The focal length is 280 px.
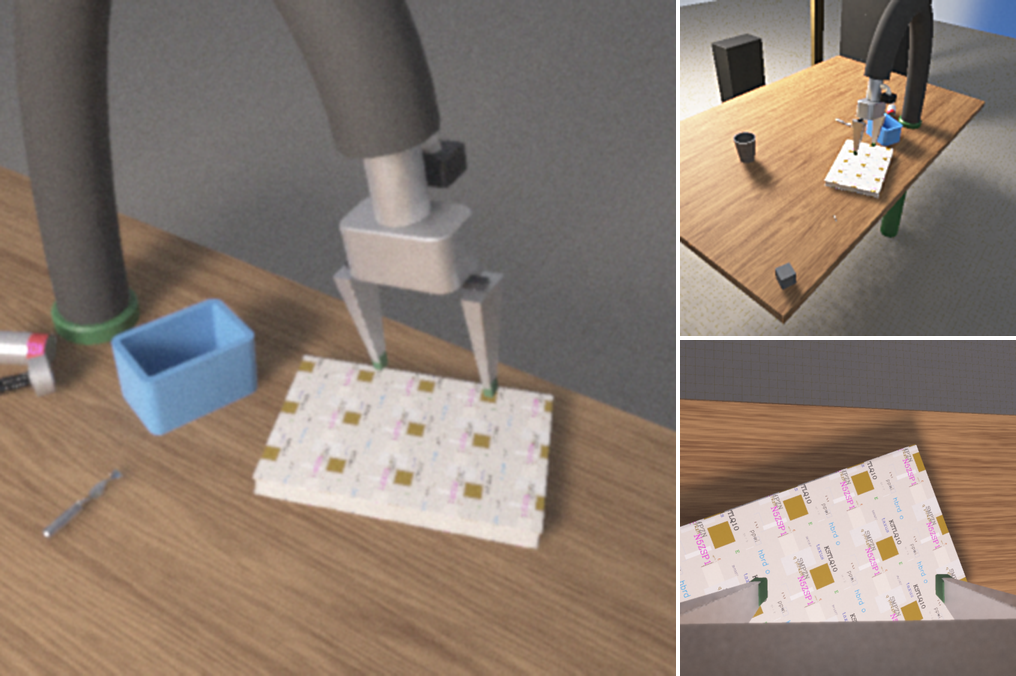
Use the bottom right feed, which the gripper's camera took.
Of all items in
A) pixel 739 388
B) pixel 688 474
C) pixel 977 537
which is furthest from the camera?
pixel 739 388

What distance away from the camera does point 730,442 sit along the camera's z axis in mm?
233

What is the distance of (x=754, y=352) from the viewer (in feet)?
2.797

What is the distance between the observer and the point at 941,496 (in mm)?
267

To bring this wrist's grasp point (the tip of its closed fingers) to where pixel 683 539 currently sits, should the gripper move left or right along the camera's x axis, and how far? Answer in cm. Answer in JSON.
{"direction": "left", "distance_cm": 12.3}

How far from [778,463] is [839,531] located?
8.0 cm

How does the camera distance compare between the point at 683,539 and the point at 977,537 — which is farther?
the point at 977,537

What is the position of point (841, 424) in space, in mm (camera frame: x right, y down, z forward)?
(-6, -75, 252)

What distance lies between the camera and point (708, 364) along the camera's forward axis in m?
0.826

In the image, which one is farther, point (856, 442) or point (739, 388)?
point (739, 388)

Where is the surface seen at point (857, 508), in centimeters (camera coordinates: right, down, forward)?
(0.8, 0.0, 23.0)

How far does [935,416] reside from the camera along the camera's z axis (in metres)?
0.270

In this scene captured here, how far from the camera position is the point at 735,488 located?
232 millimetres

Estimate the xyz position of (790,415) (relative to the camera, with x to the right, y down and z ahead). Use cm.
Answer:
(-5.1, -8.1, 24.4)

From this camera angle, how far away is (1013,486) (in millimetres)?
283

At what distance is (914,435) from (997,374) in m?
0.984

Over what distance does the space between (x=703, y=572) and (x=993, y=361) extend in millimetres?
1182

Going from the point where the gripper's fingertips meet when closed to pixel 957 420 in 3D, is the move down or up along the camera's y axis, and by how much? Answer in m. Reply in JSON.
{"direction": "up", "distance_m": 0.132}

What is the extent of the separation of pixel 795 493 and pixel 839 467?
0.168ft

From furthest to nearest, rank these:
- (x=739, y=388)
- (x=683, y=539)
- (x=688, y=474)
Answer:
(x=739, y=388) > (x=688, y=474) > (x=683, y=539)

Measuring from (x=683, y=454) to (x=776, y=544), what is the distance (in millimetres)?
107

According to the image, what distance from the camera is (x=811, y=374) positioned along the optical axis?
0.883 meters

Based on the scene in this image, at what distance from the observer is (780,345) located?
2.853 ft

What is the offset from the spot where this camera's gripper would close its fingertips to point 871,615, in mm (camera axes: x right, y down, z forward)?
(17, 42, 65)

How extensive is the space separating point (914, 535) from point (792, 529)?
4.03 inches

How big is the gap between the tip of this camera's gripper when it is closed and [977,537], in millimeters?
166

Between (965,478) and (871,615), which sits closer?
(871,615)
